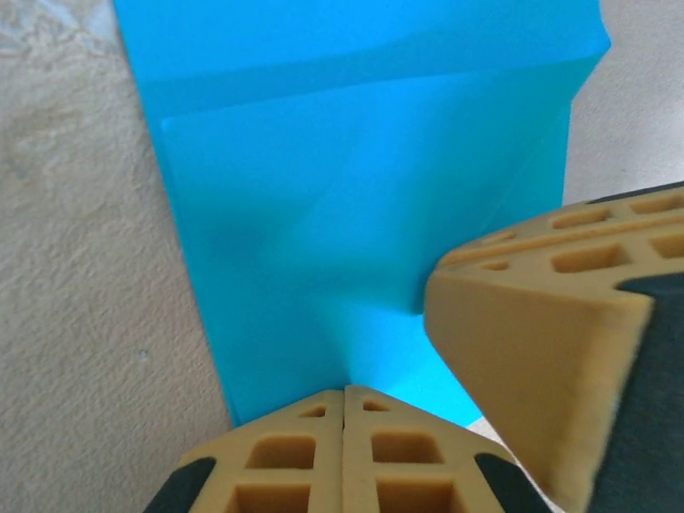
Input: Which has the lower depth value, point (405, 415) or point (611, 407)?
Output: Point (611, 407)
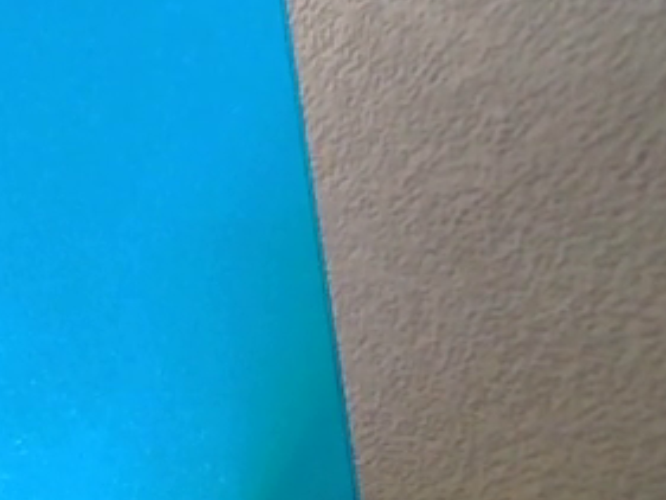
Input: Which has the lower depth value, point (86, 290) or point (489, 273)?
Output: Point (489, 273)
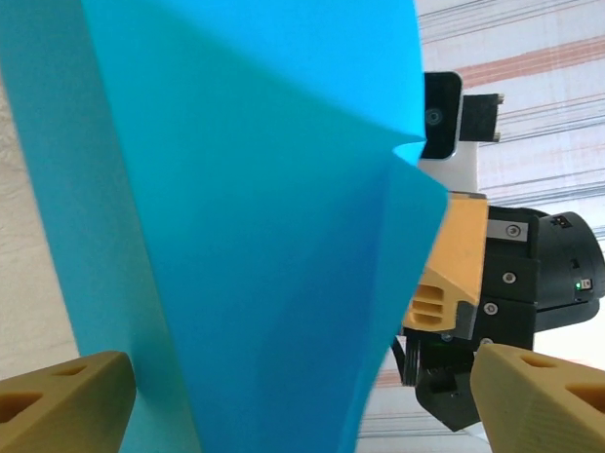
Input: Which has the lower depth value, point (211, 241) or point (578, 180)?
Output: Point (211, 241)
